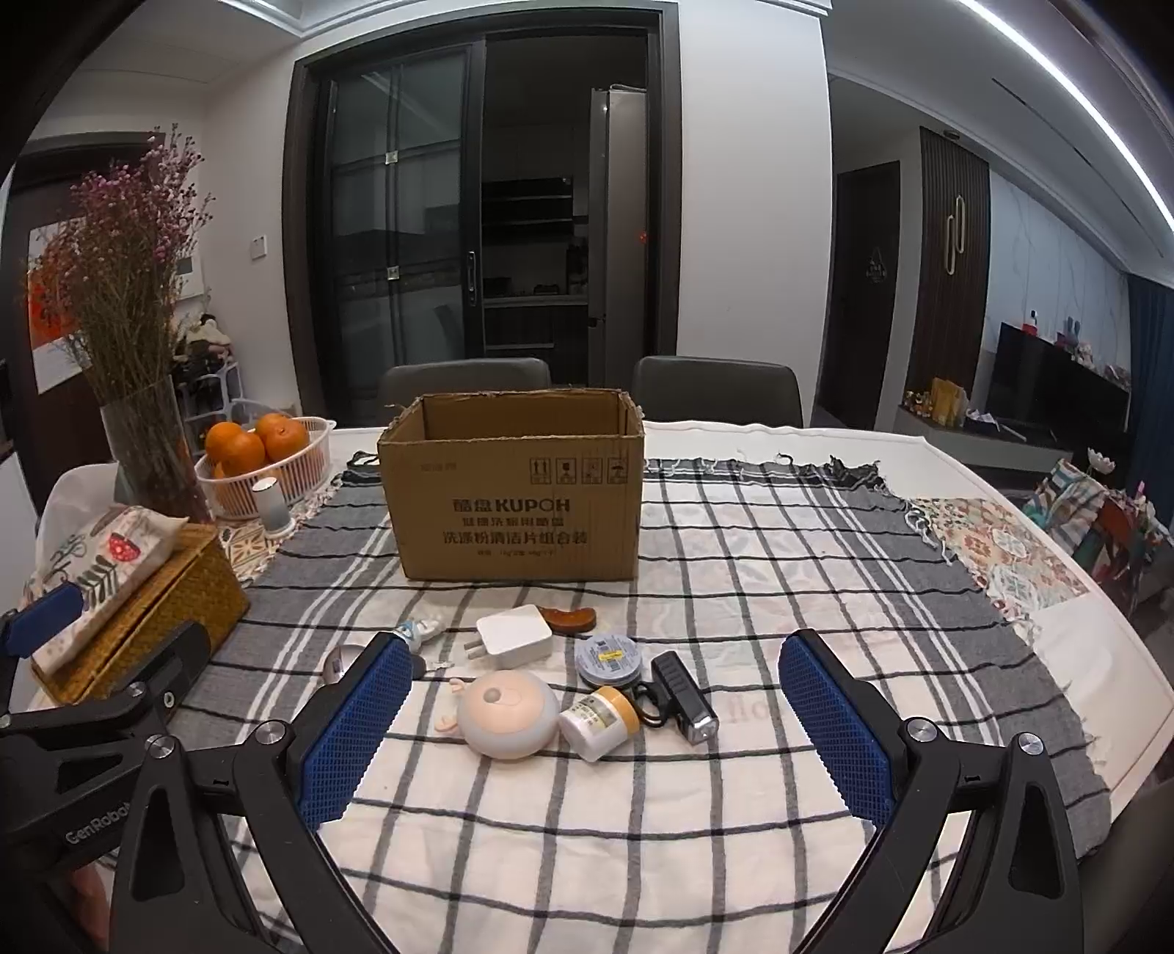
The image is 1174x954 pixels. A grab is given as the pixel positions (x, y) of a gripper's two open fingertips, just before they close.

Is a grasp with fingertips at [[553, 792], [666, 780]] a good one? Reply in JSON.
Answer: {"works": false, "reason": "misses"}

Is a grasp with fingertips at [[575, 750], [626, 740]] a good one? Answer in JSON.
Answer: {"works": false, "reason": "too_narrow"}

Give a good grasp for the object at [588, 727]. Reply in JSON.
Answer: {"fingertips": [[562, 706], [627, 774]]}

